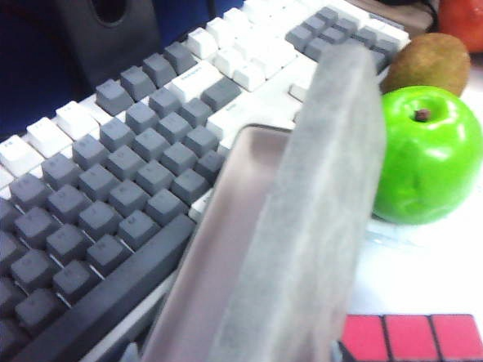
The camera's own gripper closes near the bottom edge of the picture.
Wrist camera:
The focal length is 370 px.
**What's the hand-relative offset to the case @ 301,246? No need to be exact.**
Right: 2 centimetres, up: 2 centimetres, forward: 2 centimetres

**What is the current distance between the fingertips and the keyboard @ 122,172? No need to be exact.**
About 14 centimetres

